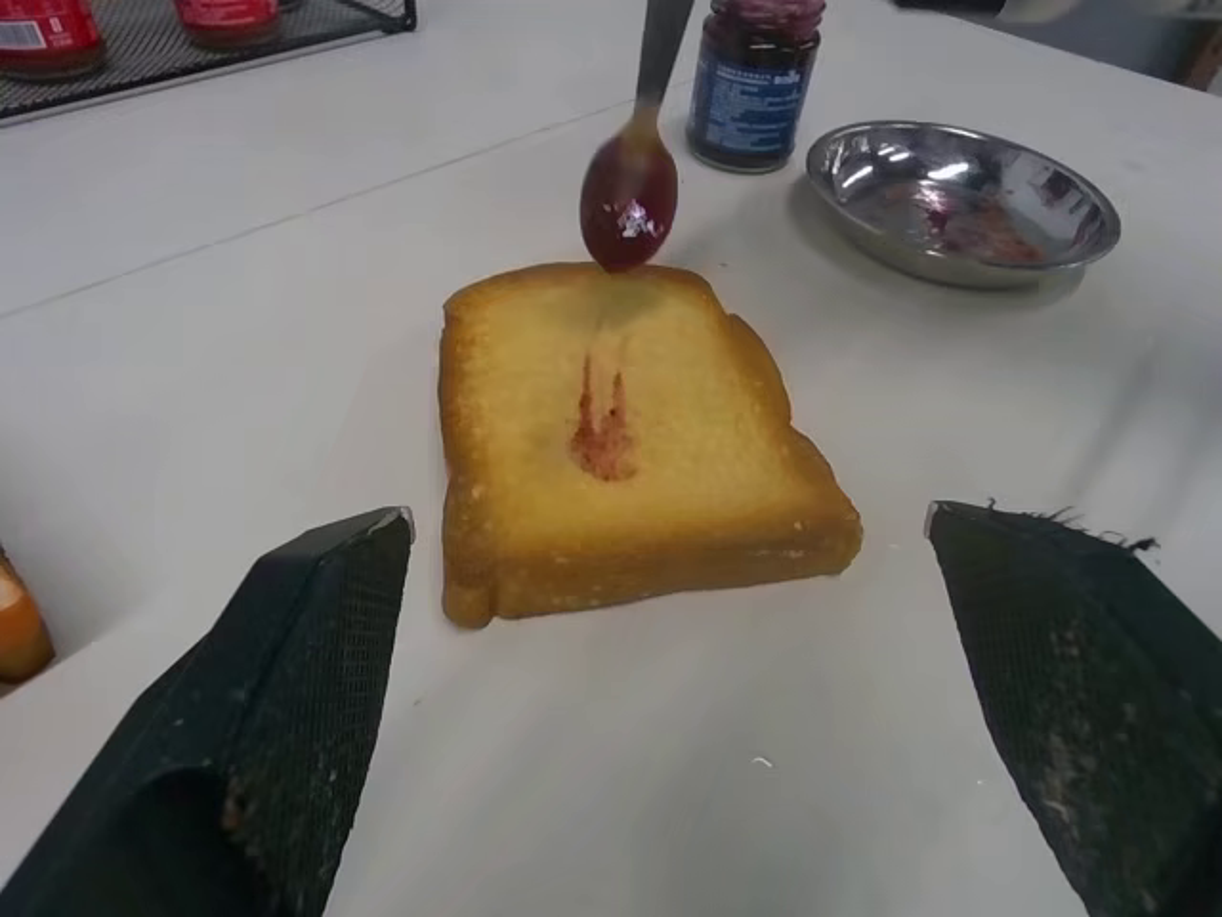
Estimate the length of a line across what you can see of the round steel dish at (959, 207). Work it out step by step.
Real size ≈ 13.6 cm
Endpoints: (807, 169), (1114, 246)
Size in pixels = √((1114 − 807)² + (246 − 169)²) = 317 px
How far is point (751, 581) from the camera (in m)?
0.212
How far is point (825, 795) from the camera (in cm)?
17.2
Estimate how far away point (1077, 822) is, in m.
0.070
